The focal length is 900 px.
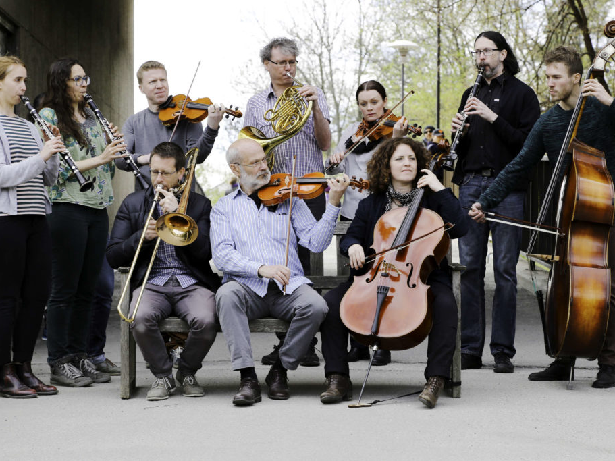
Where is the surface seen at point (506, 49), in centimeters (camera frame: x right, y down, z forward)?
(124, -112, 555)

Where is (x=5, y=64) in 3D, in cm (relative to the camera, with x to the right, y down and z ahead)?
(-160, -88, 477)

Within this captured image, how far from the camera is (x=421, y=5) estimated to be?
11603mm

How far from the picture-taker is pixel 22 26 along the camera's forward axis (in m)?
7.90

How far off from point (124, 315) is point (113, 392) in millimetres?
530

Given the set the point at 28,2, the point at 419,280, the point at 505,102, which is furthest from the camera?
the point at 28,2

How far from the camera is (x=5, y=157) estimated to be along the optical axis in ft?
15.6

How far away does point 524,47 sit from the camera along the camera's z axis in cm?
1374

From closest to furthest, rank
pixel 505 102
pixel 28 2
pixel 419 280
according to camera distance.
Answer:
pixel 419 280 < pixel 505 102 < pixel 28 2

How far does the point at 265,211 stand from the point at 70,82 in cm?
135

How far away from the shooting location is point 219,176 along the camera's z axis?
30313 millimetres

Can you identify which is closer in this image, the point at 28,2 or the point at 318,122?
the point at 318,122

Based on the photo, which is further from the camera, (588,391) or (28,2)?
(28,2)

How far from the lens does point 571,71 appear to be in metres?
4.98

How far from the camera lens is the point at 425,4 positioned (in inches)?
427

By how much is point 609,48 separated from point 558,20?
6952 millimetres

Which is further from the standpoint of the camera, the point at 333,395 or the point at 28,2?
the point at 28,2

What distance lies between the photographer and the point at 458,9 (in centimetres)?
1098

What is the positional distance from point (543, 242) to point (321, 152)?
3977 mm

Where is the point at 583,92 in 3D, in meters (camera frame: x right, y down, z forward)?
(1.45, -0.72, 4.68)

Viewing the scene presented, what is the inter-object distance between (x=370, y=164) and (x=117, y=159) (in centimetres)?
146

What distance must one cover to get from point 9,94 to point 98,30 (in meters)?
8.67

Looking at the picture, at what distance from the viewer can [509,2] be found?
35.3 feet
